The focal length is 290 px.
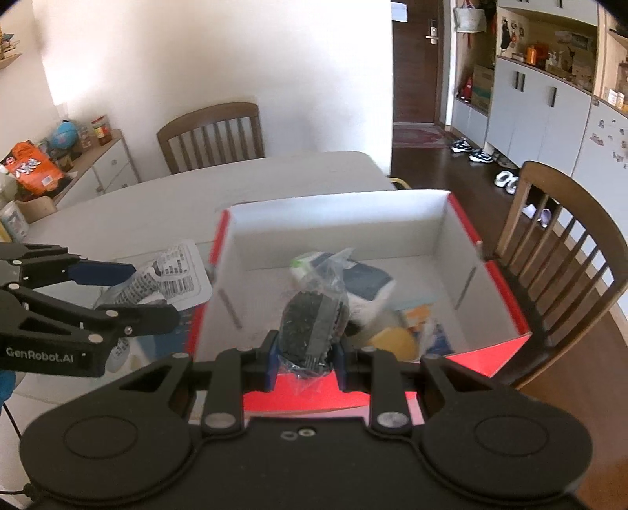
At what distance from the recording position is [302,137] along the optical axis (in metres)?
1.25

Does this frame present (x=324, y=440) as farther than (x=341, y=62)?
No

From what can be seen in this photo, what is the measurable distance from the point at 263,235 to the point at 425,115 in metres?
3.04

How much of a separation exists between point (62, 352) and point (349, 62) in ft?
4.35

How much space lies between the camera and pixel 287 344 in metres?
0.12

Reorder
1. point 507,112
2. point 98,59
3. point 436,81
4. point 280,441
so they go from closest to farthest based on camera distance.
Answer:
1. point 280,441
2. point 98,59
3. point 507,112
4. point 436,81

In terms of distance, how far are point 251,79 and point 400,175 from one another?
135.7 cm

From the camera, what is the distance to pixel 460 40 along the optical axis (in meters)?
1.83

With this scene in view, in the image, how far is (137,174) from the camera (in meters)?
1.27

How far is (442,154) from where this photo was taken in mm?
2233

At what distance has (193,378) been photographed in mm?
84

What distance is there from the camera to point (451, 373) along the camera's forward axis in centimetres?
7.6

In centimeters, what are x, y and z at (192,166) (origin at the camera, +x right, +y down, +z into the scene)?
(-52.0, -46.7, 120.7)

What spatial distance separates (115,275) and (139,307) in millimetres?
76

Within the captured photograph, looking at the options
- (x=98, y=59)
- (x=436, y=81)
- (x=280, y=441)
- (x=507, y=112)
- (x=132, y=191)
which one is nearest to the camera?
(x=280, y=441)

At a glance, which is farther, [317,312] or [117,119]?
[117,119]

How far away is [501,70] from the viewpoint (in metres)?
1.48

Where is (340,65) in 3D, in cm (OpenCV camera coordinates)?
(14.1, -86.0, 101.9)

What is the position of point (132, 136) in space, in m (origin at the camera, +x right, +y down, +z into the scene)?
(-0.838, -0.635, 1.124)

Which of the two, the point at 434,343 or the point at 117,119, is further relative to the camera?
the point at 117,119

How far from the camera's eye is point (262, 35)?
0.90m

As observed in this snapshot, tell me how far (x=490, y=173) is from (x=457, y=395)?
2546 mm

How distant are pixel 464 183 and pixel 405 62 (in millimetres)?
1411
